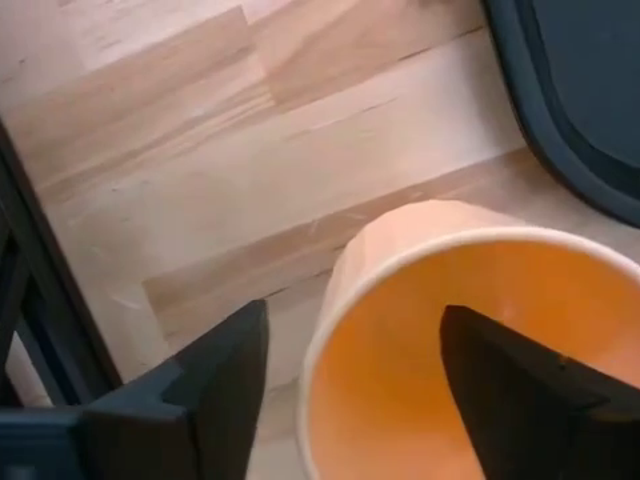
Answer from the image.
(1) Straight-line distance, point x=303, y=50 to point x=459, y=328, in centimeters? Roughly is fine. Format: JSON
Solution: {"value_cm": 12}
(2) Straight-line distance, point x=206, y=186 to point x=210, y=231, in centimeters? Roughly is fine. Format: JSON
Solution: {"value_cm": 2}
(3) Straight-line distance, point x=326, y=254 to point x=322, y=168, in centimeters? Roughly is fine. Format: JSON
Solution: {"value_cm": 4}
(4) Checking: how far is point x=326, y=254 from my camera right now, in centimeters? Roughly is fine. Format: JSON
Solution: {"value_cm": 18}
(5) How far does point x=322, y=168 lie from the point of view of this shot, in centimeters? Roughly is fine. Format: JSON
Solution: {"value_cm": 17}
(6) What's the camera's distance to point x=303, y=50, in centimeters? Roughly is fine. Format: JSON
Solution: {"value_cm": 17}
